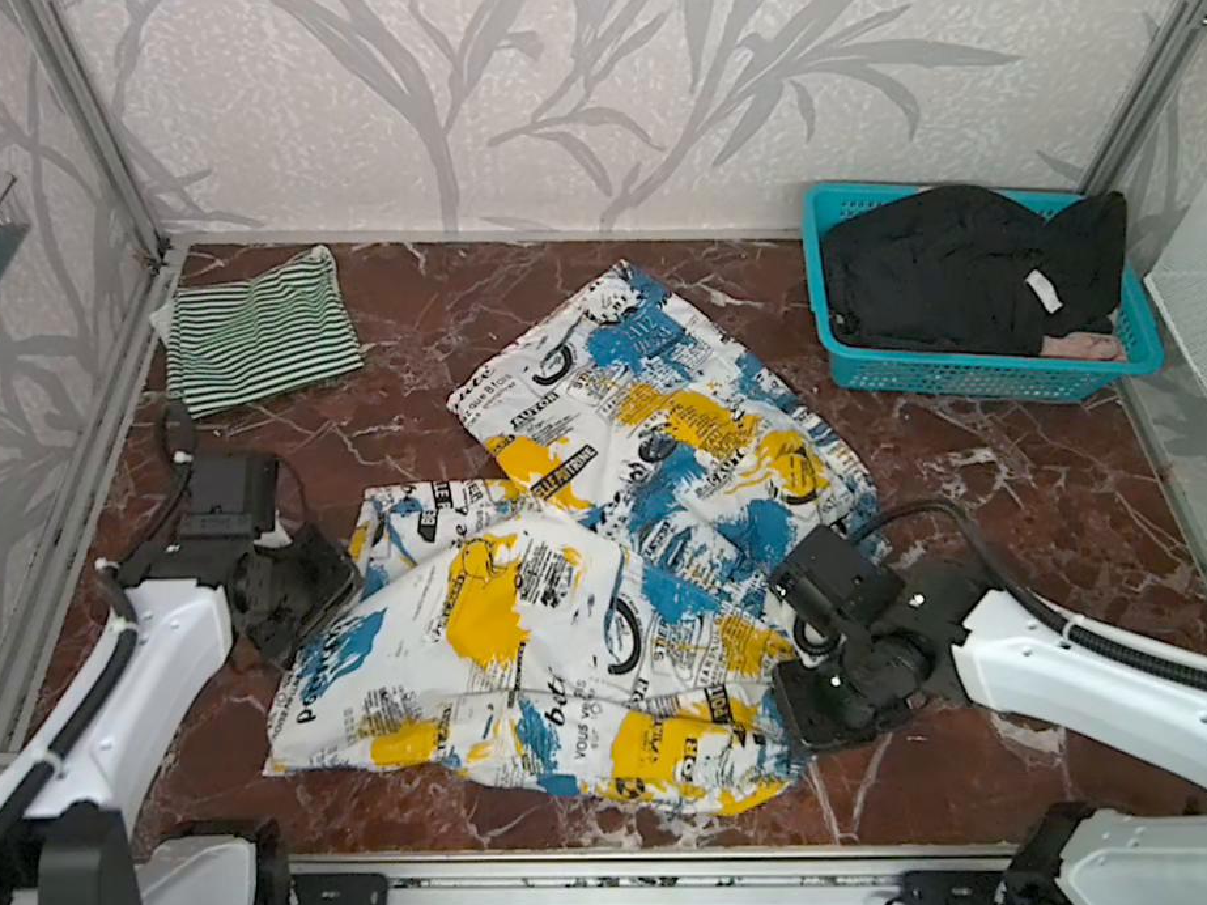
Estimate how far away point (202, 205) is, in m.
1.244
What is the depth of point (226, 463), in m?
0.697
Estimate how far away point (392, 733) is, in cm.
81.9
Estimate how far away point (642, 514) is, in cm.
97.9
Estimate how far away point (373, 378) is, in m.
1.103
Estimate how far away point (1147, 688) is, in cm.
50.4
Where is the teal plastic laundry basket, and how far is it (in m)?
(1062, 370), 1.027 m
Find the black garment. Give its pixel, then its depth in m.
(919, 268), 1.079 m
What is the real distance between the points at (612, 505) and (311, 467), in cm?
32.6
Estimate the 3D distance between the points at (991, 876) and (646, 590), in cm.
36.0
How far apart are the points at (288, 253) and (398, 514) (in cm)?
41.8
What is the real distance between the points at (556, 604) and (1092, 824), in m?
0.464
